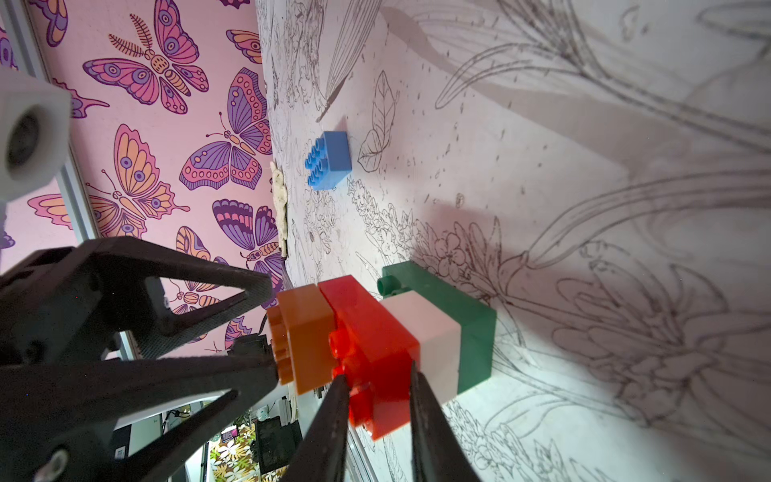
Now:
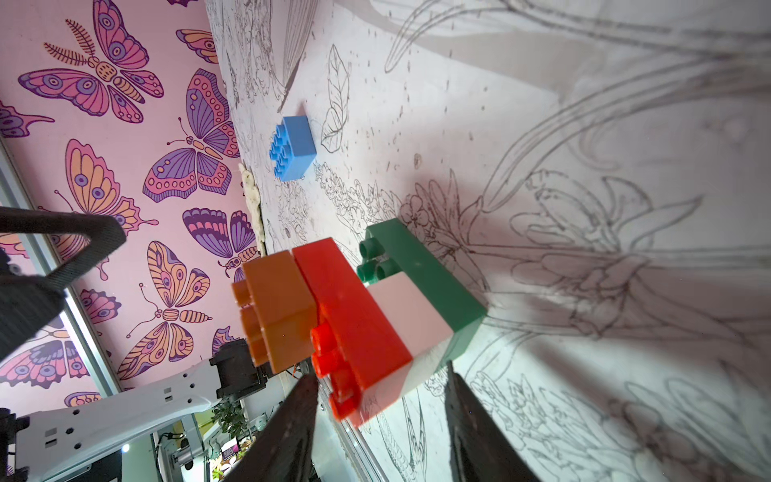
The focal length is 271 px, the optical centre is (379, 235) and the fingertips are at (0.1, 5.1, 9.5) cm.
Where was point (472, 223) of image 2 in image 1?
[513, 275]
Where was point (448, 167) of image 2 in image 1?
[493, 214]
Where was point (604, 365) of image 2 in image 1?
[650, 456]
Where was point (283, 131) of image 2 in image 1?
[322, 145]
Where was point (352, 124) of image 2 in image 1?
[393, 149]
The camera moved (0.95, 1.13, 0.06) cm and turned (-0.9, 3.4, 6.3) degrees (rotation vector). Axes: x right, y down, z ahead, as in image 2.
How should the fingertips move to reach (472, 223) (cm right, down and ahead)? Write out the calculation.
Match in image 1: (513, 275)
Lens distortion: small, but non-square pixels can throw off triangulation
Depth ≈ 10.4 cm
Right of the camera = (x - centre x) × depth / focal length = (472 - 379) × 10.4 / 271 = 3.6 cm
Down from the camera = (y - centre y) × depth / focal length = (223 - 235) × 10.4 / 271 = -0.5 cm
From the fingertips = (right, down, depth) - fingertips = (3.6, -0.5, 10.4) - (0.1, 5.1, 9.5) = (3.5, -5.6, 0.9) cm
Would the fingertips close on that exact spot? no
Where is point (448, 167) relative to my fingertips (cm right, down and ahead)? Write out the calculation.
Match in image 1: (493, 214)
Lens distortion: small, but non-square pixels can throw off triangulation
Depth ≈ 10.7 cm
Right of the camera ≈ 2.7 cm
Down from the camera ≈ -2.5 cm
From the fingertips = (right, down, depth) - fingertips = (2.7, -2.5, 10.7) - (0.1, 5.1, 9.5) = (2.6, -7.6, 1.2) cm
Would the fingertips close on that exact spot? no
